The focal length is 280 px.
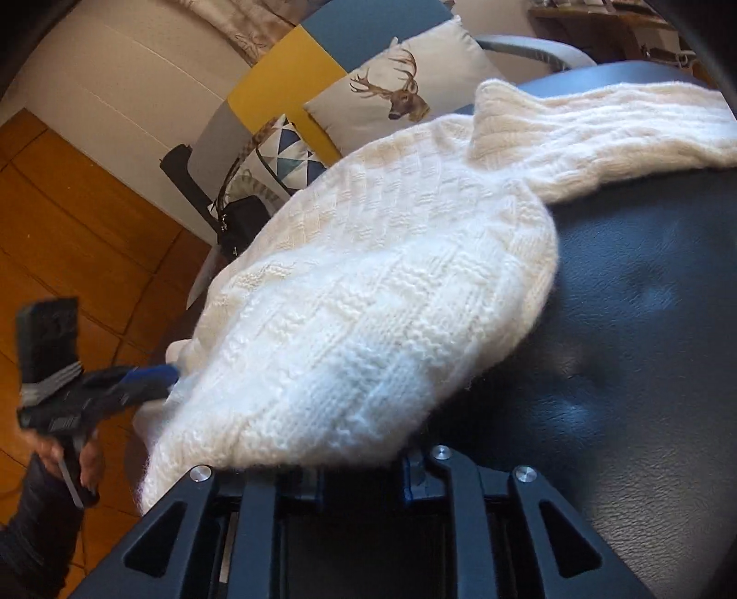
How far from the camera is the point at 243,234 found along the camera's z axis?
0.763m

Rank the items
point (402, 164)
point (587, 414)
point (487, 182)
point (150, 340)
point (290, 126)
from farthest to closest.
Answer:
point (150, 340)
point (290, 126)
point (402, 164)
point (487, 182)
point (587, 414)

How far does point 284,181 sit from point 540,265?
0.798 metres

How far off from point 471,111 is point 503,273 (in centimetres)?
25.8

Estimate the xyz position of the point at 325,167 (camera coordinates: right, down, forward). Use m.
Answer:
(-0.109, -0.460, 0.739)

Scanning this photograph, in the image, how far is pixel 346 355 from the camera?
0.086 m

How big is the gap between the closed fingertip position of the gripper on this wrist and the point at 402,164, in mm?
210

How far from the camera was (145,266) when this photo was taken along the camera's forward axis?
1098mm

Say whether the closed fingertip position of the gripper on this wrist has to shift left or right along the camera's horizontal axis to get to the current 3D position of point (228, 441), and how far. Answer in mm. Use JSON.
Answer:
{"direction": "left", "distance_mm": 41}

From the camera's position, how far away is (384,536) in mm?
100

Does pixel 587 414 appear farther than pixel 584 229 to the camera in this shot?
No

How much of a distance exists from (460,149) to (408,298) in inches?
6.64

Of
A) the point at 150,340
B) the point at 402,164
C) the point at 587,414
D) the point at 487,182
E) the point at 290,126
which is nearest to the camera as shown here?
the point at 587,414

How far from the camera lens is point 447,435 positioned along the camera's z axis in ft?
0.359

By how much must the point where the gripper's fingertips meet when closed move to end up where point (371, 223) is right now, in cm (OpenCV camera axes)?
(0.6, -11.6, 8.6)

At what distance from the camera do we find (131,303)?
1.005 metres

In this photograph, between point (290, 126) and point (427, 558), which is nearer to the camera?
point (427, 558)

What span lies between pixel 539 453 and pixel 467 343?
5.1 centimetres

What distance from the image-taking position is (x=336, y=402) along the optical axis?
8.0 cm

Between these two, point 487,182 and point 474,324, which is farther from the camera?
point 487,182

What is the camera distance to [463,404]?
11.2 centimetres

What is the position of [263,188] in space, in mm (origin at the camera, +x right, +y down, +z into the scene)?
(-302, -411, 758)

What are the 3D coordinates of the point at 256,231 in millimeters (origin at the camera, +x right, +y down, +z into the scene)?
(-312, -269, 763)

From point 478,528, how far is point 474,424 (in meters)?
0.060

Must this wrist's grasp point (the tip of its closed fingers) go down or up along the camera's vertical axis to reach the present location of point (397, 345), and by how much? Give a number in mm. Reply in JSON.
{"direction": "up", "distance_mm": 30}

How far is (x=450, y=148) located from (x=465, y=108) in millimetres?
122

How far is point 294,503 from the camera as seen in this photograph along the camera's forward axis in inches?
2.55
